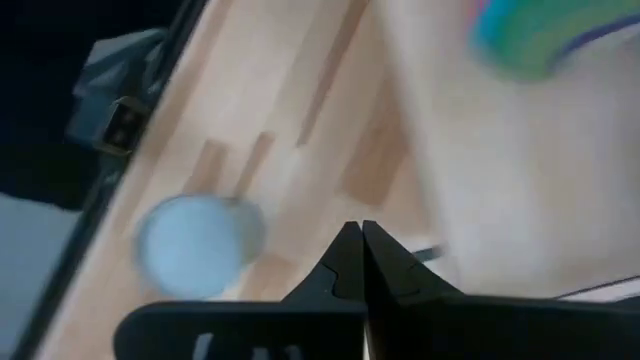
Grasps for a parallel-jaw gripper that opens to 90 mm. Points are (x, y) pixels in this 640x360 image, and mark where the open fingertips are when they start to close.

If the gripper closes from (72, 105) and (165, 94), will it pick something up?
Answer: Yes

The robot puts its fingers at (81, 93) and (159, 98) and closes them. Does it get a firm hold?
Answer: Yes

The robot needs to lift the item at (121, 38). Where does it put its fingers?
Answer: [[81, 68], [154, 133]]

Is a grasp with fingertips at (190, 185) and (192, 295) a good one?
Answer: Yes

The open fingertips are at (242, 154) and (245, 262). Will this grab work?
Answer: No

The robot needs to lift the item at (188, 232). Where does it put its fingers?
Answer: [[188, 183], [224, 302]]

